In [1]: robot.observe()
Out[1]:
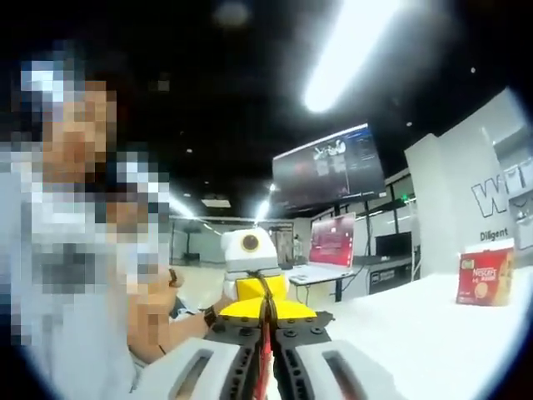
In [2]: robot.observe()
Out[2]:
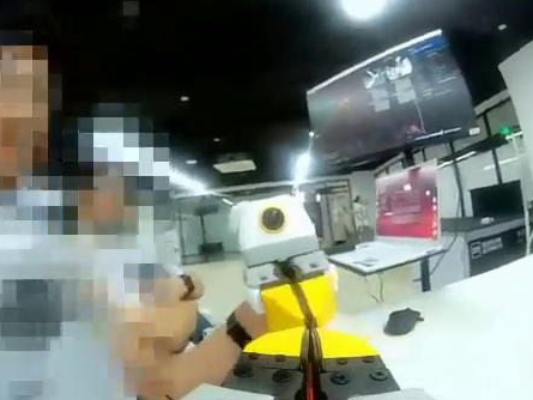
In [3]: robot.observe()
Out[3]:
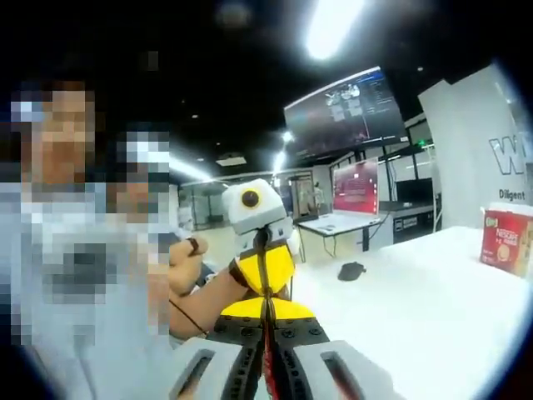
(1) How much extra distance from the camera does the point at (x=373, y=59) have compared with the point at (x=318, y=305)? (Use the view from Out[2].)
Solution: approximately 0.56 meters
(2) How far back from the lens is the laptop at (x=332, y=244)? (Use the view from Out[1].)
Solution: approximately 0.76 meters
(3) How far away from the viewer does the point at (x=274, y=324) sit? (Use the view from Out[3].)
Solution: approximately 0.08 meters
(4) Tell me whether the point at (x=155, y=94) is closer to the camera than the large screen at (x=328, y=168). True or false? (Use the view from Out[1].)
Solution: false
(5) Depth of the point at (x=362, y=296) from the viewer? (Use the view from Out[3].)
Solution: approximately 0.34 meters
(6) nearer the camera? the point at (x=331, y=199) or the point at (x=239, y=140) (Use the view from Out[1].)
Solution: the point at (x=331, y=199)
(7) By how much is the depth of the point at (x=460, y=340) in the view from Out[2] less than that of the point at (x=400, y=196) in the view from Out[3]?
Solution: 2.57 meters
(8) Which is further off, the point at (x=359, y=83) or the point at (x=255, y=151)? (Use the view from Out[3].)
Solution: the point at (x=255, y=151)
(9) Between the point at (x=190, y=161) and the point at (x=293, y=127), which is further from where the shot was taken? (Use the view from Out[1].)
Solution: the point at (x=190, y=161)
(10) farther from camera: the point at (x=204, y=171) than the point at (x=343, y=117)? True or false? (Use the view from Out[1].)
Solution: true
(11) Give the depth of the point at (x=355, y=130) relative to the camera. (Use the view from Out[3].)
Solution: approximately 0.61 meters
